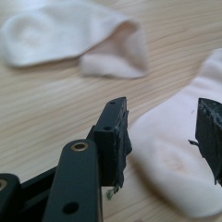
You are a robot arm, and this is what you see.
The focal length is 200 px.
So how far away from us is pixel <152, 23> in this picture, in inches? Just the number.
9.6
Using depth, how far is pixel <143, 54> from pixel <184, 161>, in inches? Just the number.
3.9
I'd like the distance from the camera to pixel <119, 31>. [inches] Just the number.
7.1
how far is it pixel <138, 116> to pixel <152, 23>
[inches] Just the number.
5.7
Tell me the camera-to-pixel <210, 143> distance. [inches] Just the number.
3.2
